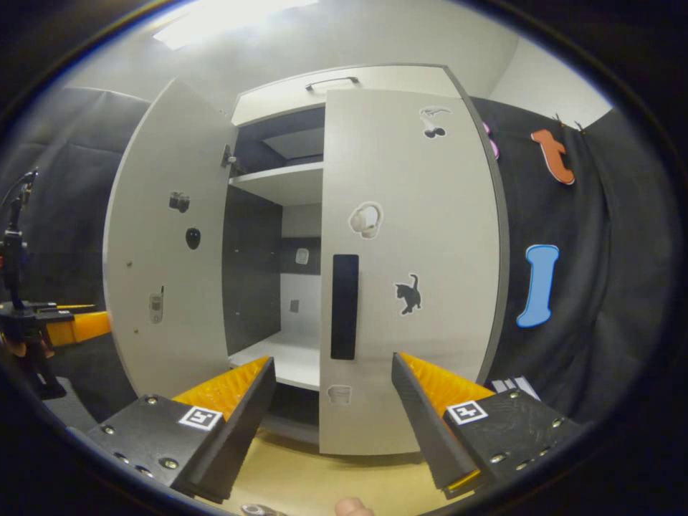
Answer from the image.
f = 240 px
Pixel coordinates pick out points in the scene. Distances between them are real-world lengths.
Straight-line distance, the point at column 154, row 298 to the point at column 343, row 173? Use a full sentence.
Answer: Going straight from the point at column 154, row 298 to the point at column 343, row 173 covers 36.4 cm.
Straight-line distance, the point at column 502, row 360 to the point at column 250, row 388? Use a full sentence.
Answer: Going straight from the point at column 502, row 360 to the point at column 250, row 388 covers 78.3 cm.
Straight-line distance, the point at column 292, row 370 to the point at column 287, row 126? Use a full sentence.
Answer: Going straight from the point at column 292, row 370 to the point at column 287, row 126 covers 63.1 cm.
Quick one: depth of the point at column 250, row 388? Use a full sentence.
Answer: The z-distance from the camera to the point at column 250, row 388 is 9.8 cm.
